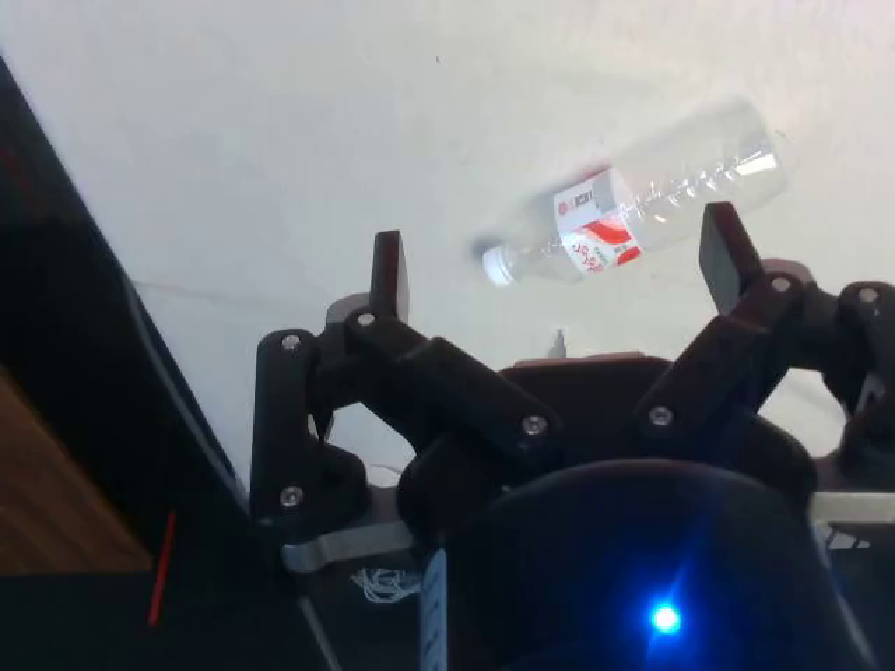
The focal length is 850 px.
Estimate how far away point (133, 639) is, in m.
1.33
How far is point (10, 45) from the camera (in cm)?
55.9
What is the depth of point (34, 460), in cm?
108.0
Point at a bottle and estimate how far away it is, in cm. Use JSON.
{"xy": [636, 208], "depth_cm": 60.0}
